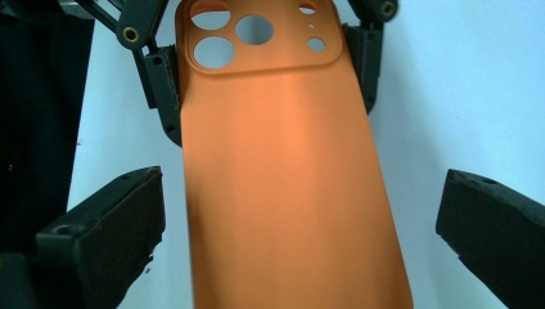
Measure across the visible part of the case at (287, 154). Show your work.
Actual size ≈ 8.0 cm
Opposite edges: (185, 162), (374, 148)
Size in pixels = sqrt((374 - 185)^2 + (162 - 148)^2) = 190 px
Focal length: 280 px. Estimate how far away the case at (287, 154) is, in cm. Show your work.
Distance = focal length * actual size / size in pixels = 280 * 8.0 / 190 = 11.8 cm
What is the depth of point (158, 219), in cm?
8.0
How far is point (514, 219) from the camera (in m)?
0.065
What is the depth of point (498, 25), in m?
0.224
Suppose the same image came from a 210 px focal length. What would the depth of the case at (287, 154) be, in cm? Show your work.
Distance = focal length * actual size / size in pixels = 210 * 8.0 / 190 = 8.8 cm
